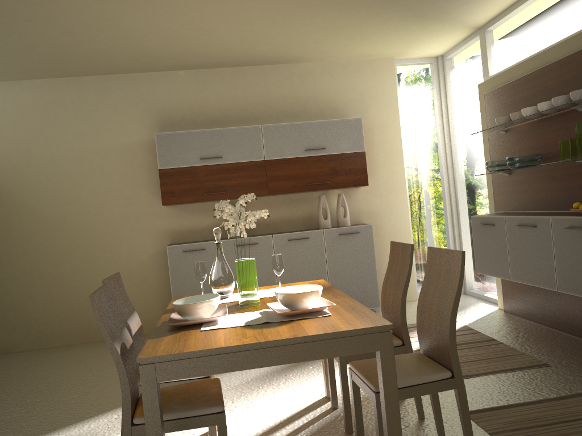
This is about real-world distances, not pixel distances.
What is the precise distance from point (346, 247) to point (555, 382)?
9.16 ft

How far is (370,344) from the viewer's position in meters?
2.01

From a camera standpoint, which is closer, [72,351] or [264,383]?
[264,383]

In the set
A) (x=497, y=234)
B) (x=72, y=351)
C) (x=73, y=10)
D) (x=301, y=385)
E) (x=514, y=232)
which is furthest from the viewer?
(x=72, y=351)

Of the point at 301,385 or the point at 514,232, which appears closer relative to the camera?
the point at 301,385

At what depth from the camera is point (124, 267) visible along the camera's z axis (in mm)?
5729

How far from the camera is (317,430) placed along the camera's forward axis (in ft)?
9.55

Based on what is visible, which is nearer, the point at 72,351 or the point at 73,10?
the point at 73,10

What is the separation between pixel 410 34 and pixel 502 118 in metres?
1.48

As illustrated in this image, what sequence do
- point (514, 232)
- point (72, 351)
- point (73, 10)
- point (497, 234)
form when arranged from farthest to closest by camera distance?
point (72, 351), point (497, 234), point (514, 232), point (73, 10)

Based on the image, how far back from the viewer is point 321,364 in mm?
4108

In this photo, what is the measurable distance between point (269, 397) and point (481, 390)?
1.40m

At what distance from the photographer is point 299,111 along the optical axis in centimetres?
599

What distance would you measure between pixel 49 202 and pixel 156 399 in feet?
14.4

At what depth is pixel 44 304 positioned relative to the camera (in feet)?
18.4

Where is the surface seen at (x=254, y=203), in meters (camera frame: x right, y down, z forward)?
(-0.43, -0.17, 5.92)

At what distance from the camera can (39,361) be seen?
5.10m

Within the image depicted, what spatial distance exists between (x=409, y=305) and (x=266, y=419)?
3.28 meters

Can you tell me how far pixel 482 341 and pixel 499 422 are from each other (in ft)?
5.17

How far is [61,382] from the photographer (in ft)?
14.1

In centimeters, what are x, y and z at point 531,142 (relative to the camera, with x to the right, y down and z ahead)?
(213, -67, 446)

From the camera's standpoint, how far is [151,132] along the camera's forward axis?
576 centimetres

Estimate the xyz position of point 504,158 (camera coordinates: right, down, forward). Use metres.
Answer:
(1.92, -0.54, 4.54)
